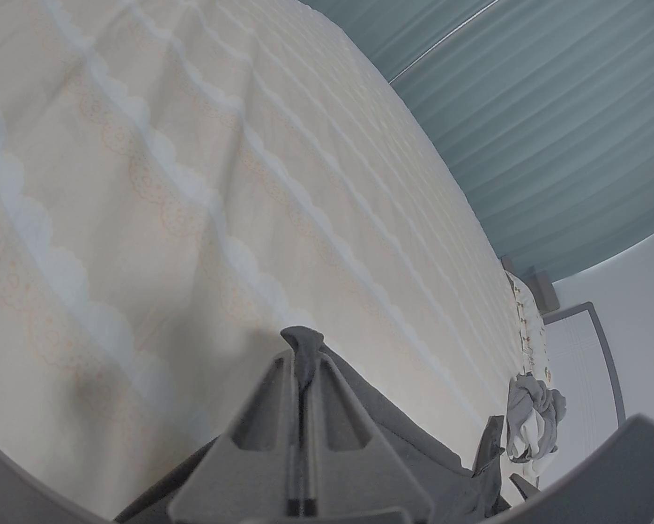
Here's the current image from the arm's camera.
- Taking depth into account, what's the distance between pixel (264, 95) and pixel (98, 155)? Measure in centimetres.
= 16.9
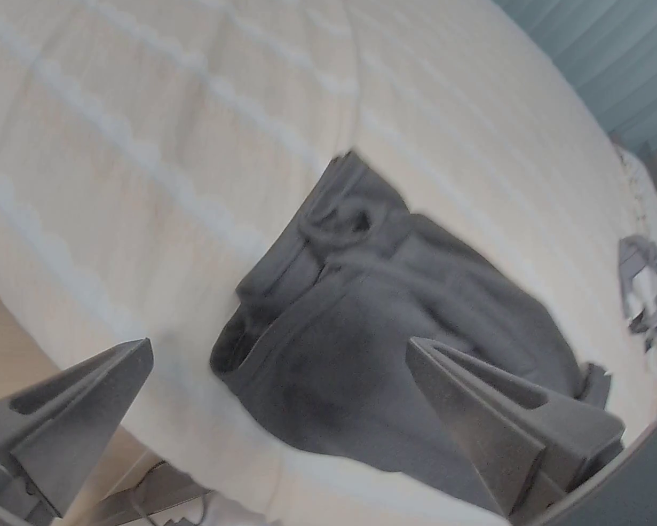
- Taking depth into account, what's the distance between pixel (520, 179) and pixel (132, 418)? Measure in centimetres.
= 44.1
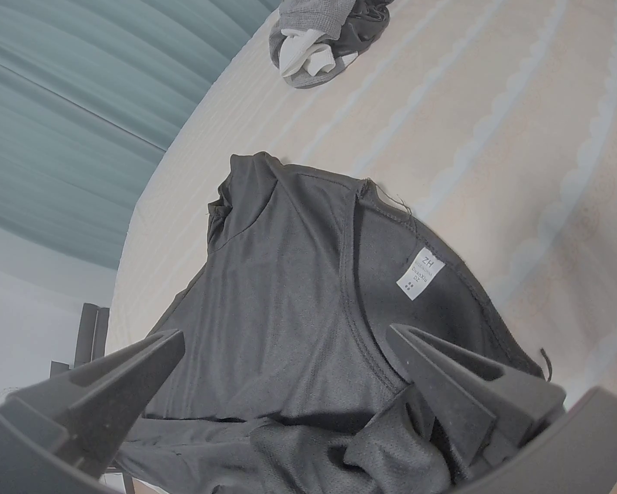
- Taking depth into account, what's the distance between pixel (269, 365) and pixel (76, 195)? Measure in centimetres.
= 220.8
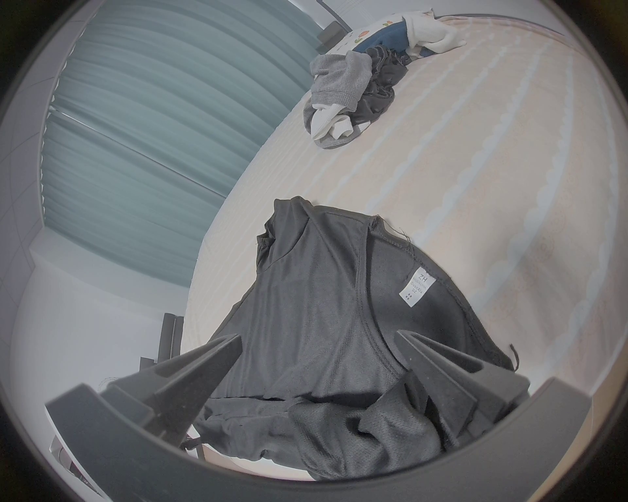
- Taking depth into account, what's the distance between pixel (247, 198) and pixel (291, 246)? Measure in centimetres.
= 52.3
